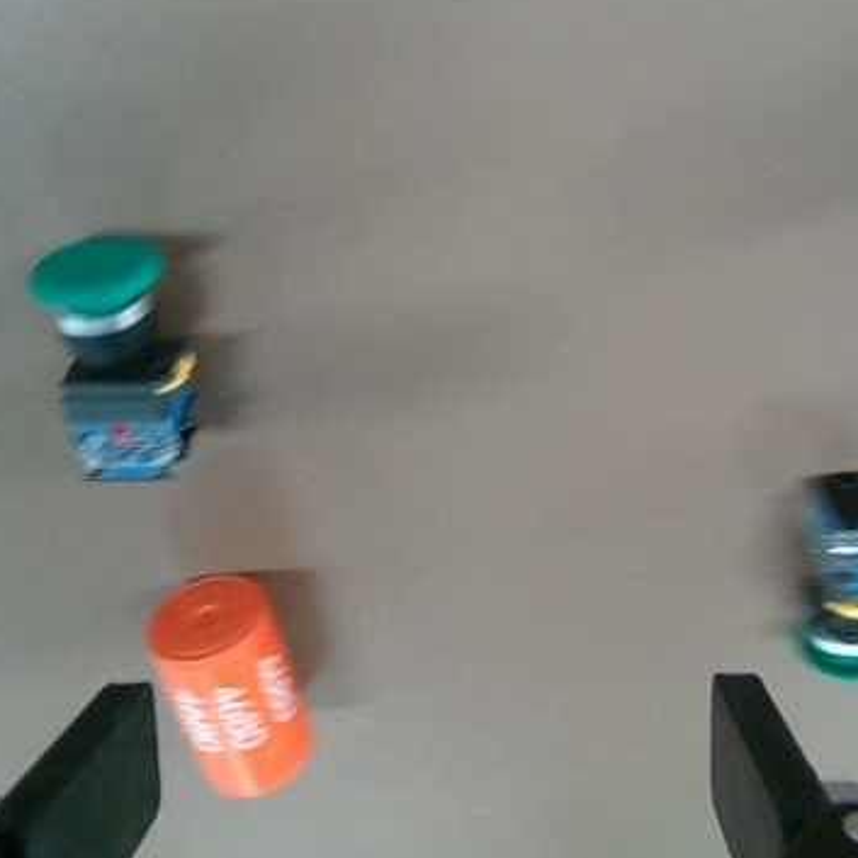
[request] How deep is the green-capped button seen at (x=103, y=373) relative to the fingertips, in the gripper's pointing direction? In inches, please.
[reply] Still 5.6 inches.
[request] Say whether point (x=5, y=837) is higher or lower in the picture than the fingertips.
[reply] In the picture, point (x=5, y=837) appears lower than the fingertips.
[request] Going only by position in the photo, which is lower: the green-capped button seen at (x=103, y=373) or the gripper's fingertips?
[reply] The gripper's fingertips are lower in the photo.
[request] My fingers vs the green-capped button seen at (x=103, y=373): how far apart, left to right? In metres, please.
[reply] About 0.118 metres left, I think.
